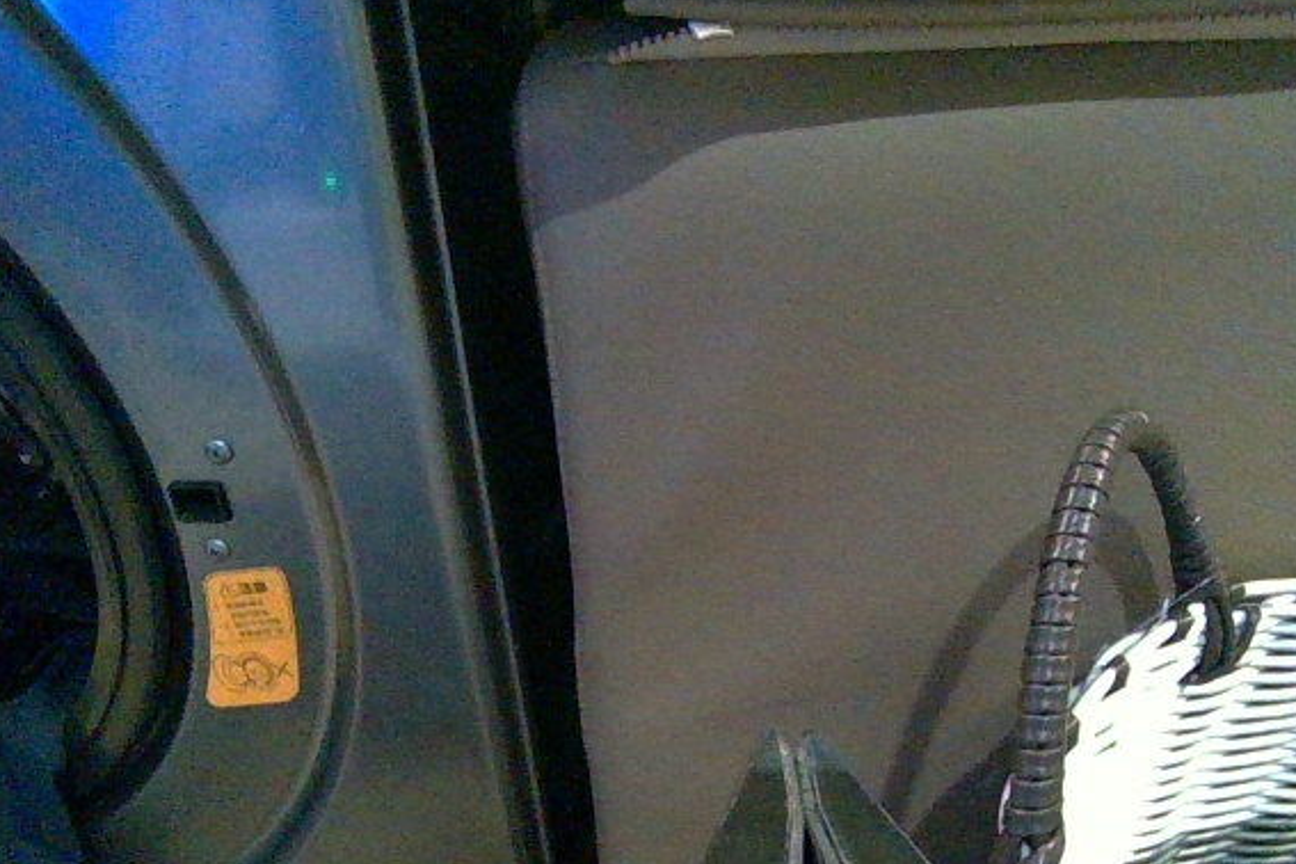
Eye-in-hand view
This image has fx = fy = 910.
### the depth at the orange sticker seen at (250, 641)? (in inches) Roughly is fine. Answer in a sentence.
From where the picture was taken, the orange sticker seen at (250, 641) is about 14 in away.

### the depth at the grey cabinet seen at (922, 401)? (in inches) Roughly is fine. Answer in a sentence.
From where the picture was taken, the grey cabinet seen at (922, 401) is about 12 in away.

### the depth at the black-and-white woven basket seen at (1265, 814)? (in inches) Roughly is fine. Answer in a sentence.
From where the picture was taken, the black-and-white woven basket seen at (1265, 814) is about 15 in away.

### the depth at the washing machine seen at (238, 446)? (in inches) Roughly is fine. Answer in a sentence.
From where the picture was taken, the washing machine seen at (238, 446) is about 12 in away.

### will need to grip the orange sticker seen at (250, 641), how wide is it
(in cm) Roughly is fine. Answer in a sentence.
The span of the orange sticker seen at (250, 641) from edge to edge is 4 cm.

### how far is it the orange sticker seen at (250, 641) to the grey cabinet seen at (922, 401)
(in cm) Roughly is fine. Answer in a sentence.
In the real scene, the orange sticker seen at (250, 641) and the grey cabinet seen at (922, 401) are separated by 26 cm, point to point.

